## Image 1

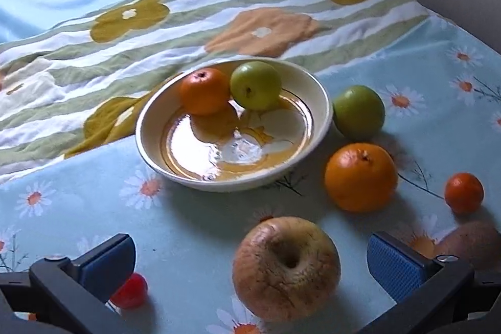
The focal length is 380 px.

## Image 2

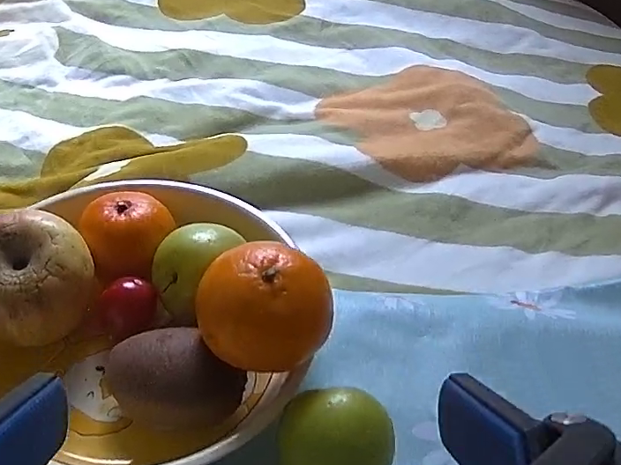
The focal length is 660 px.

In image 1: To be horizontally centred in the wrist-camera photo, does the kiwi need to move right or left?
Left
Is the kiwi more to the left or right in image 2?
Left
